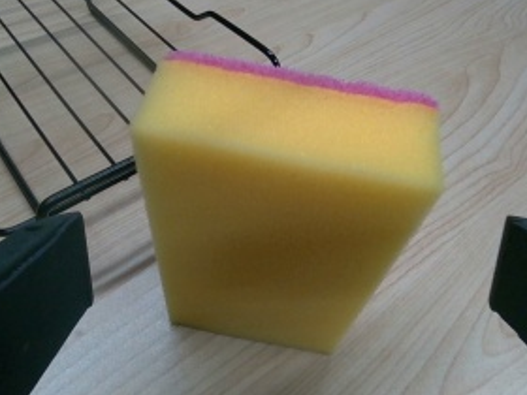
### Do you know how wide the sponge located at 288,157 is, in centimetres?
6.7 centimetres

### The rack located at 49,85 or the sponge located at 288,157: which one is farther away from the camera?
the rack

